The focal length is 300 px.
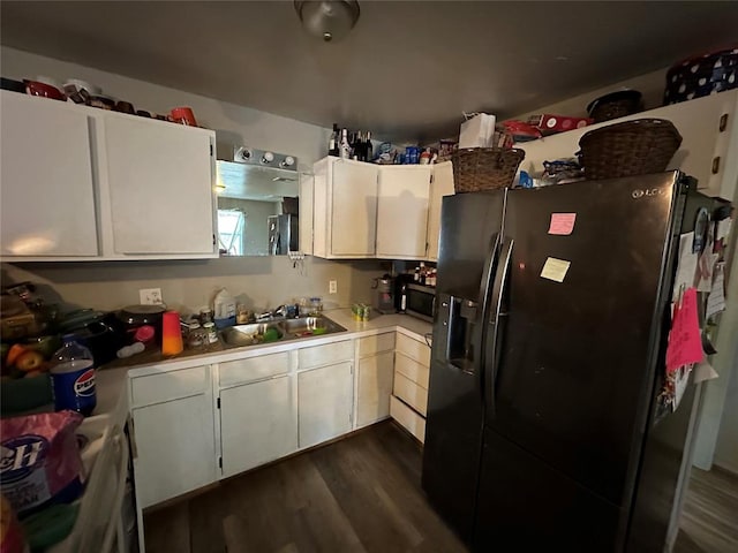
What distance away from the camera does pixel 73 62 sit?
61.3 inches

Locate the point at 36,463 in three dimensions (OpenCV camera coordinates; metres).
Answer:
(-0.63, 0.35, 0.57)

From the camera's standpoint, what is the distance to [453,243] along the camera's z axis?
4.74ft

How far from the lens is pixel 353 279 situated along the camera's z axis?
104 inches

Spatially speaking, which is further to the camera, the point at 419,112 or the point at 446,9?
the point at 419,112

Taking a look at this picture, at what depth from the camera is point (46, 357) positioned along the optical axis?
3.65 ft

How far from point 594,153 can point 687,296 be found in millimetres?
530

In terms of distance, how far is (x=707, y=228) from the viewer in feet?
3.30

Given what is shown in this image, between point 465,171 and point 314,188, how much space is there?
120 cm

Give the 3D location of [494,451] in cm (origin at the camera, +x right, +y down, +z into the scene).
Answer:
(53, 74, 128)

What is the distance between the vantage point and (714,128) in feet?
3.58

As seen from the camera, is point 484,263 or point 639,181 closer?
point 639,181

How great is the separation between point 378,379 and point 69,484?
5.99 feet

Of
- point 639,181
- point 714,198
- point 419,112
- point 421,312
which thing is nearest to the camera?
point 639,181

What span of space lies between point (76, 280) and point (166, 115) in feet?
3.44

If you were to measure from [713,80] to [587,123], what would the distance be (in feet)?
1.36

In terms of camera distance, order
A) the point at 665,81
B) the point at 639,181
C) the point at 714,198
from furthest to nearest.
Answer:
the point at 665,81 > the point at 714,198 > the point at 639,181

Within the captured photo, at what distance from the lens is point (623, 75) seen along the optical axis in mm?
1505

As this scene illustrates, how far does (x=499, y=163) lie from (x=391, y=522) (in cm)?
190

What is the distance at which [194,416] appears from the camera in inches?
63.7

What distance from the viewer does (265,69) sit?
5.09 ft

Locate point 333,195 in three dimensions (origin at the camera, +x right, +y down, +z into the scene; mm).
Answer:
(-245, -567, 2098)
